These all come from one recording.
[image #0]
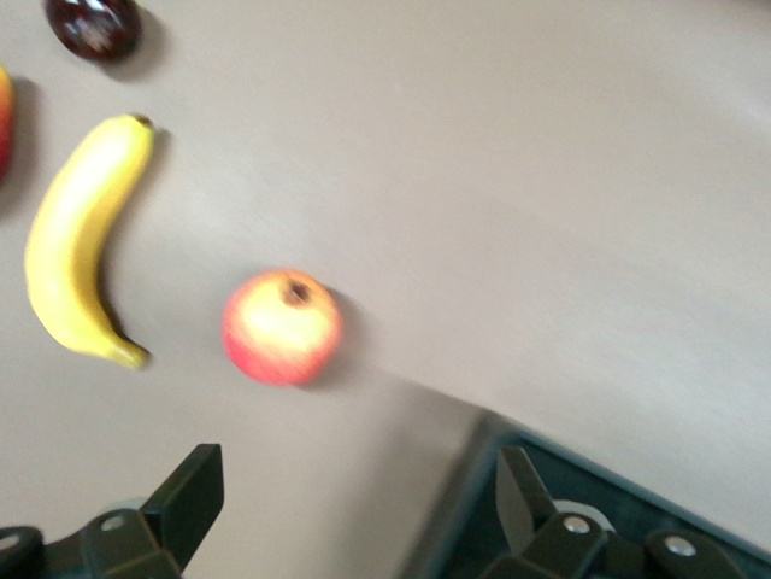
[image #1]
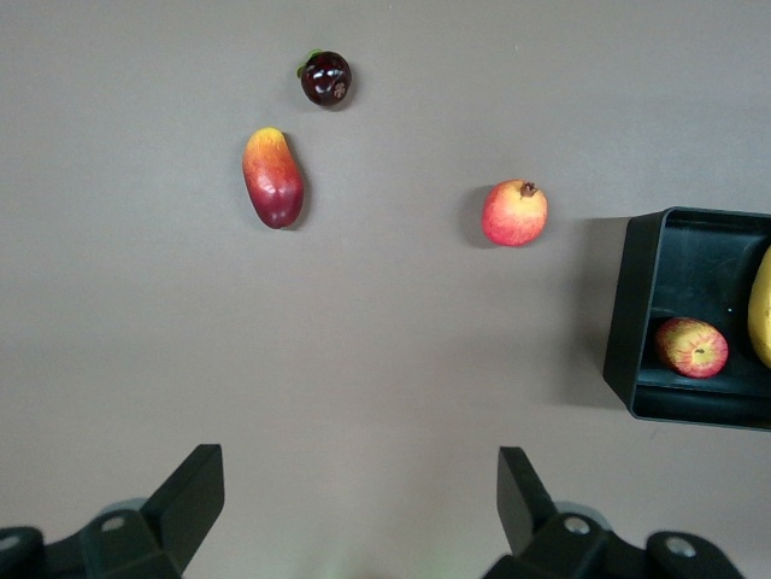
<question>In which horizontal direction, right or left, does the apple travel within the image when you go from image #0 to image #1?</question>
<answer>Right</answer>
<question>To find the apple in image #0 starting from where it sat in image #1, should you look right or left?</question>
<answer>Left</answer>
